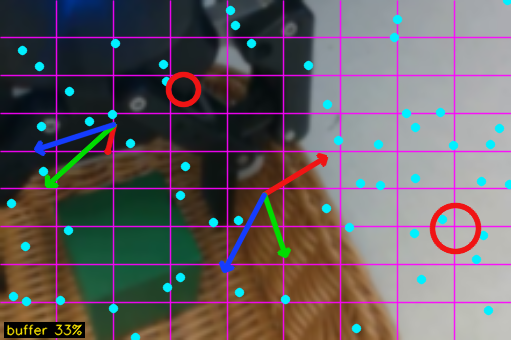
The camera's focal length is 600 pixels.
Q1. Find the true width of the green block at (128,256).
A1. About 2.0 inches.

